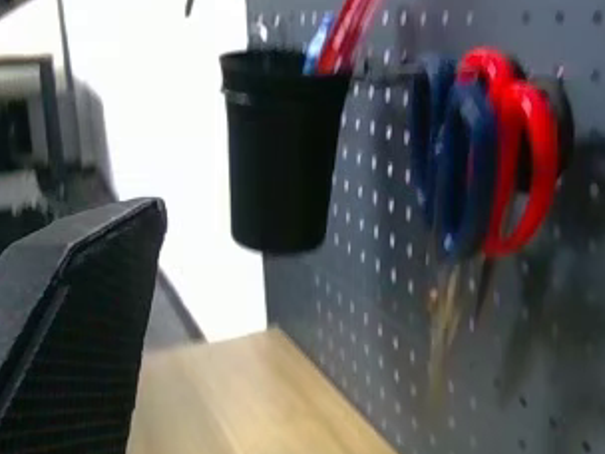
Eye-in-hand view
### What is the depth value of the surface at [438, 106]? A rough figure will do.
Estimated at 13 in.

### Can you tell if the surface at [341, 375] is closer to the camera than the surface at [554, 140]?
no

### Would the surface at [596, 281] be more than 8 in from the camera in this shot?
yes

